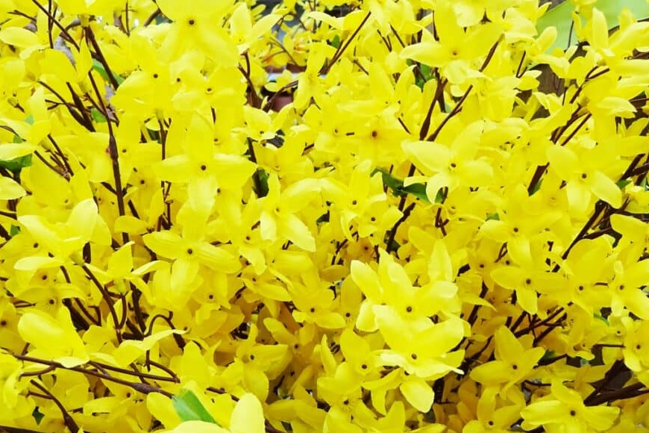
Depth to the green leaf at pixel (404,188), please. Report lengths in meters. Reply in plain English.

Seen from the camera, the green leaf at pixel (404,188) lies at a depth of 0.581 meters.

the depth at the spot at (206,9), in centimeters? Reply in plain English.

Seen from the camera, the spot at (206,9) lies at a depth of 50.1 centimeters.

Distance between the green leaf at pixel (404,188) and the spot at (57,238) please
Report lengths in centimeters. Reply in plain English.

The spot at (57,238) lies at a distance from the green leaf at pixel (404,188) of about 19.5 centimeters.

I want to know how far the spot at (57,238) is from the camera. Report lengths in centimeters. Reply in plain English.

The range from the camera to the spot at (57,238) is 50.1 centimeters.

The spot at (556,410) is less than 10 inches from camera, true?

no

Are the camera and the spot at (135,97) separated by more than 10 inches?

yes

